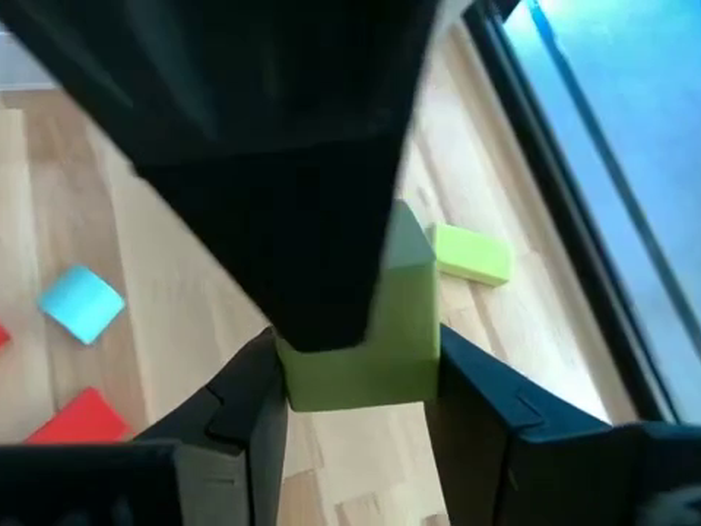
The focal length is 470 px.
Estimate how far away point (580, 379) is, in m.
0.333
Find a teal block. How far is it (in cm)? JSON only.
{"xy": [81, 301], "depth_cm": 24.6}
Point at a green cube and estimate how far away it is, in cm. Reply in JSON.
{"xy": [378, 373], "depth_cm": 8.8}
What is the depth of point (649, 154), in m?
1.811
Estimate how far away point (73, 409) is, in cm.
23.0
